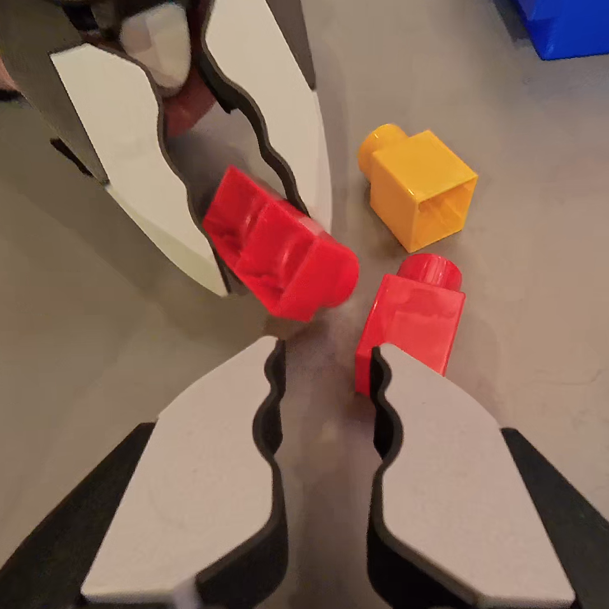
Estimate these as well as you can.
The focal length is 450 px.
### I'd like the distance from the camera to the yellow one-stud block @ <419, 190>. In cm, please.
about 19.8 cm

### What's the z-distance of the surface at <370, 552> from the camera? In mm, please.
about 75 mm

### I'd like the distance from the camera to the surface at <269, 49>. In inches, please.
about 7.0 in

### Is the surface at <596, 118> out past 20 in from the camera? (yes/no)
no

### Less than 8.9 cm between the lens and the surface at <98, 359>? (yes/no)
no

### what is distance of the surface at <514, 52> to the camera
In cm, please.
about 30.8 cm

